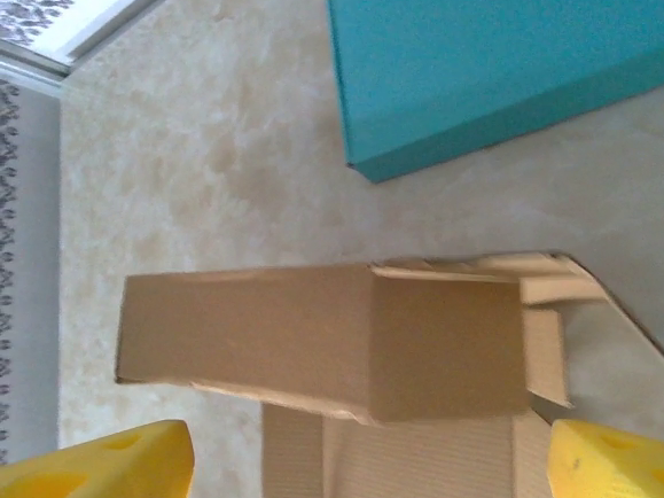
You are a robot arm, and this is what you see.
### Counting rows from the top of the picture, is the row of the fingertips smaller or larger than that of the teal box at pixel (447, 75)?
larger

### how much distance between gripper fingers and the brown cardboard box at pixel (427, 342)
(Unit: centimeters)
6 centimeters

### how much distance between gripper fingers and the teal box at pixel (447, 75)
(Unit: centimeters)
23 centimeters

